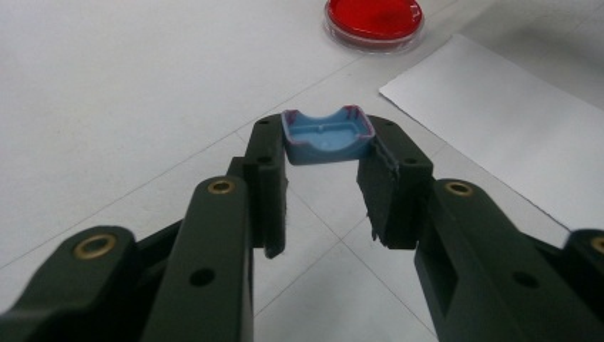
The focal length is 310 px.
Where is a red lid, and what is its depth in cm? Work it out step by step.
Position in the image: (373, 19)
Edges: (332, 19), (420, 19)
Apparent size = 420 - 332 = 88 px
Physical size ≈ 7.1 cm
Depth = focal length · physical size / apparent size = 310 · 7.1 / 88 = 25.0 cm
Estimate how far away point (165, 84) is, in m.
0.212
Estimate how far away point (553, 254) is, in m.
0.069
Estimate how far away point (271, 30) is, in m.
0.251
